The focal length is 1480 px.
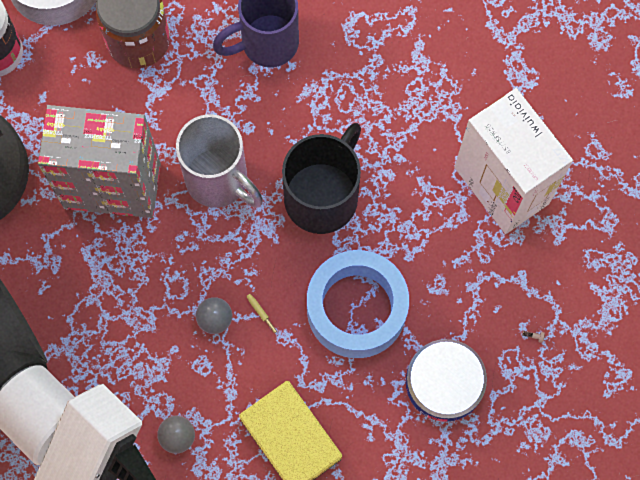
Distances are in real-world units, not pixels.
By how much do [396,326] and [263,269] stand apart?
0.552ft

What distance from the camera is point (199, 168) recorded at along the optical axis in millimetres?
1663

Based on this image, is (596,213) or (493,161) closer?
(493,161)

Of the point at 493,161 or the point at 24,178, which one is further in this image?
the point at 24,178

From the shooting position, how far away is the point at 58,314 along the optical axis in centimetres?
162.4

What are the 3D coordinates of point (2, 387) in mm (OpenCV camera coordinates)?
(-309, 144, 1441)

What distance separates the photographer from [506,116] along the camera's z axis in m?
1.514

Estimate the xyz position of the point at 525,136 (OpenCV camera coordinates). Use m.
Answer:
(0.209, -0.105, 1.508)

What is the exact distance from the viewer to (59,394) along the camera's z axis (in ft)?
4.739

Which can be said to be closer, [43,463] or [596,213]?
[43,463]

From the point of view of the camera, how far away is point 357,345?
1567 millimetres

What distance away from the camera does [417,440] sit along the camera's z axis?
159.0 cm

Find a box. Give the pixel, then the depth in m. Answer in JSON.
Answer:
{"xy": [511, 160], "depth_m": 1.502}

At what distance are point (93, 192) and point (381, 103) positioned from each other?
1.139ft

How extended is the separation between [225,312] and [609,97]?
1.656 ft

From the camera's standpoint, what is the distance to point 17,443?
4.729 ft

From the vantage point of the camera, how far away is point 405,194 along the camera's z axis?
1.660 m

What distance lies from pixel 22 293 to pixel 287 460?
13.70 inches
